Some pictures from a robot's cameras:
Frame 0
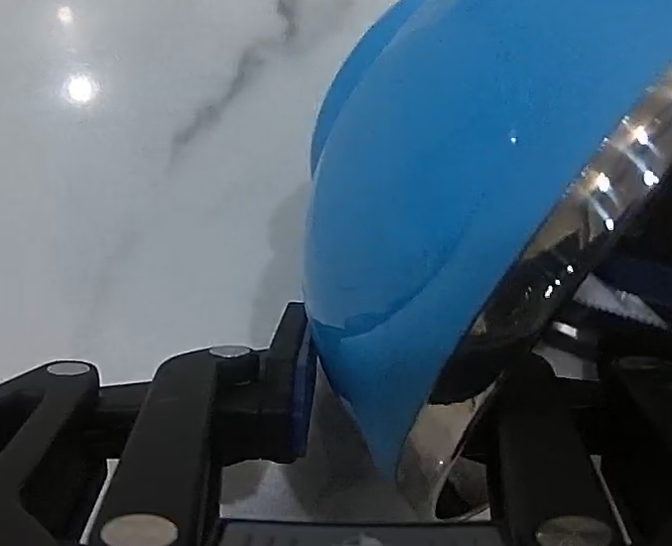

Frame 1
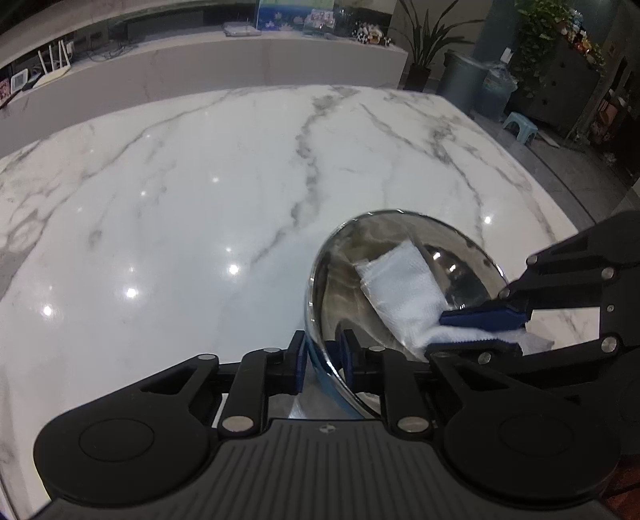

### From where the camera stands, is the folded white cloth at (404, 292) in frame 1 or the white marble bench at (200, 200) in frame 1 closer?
the folded white cloth

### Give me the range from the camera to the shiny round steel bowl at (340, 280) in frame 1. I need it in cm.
approximately 17.0 centimetres

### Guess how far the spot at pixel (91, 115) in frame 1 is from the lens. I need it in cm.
approximately 89.8 centimetres

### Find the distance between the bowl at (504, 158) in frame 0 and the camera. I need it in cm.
approximately 9.0 centimetres

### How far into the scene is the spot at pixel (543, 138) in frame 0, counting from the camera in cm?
approximately 8.7 centimetres

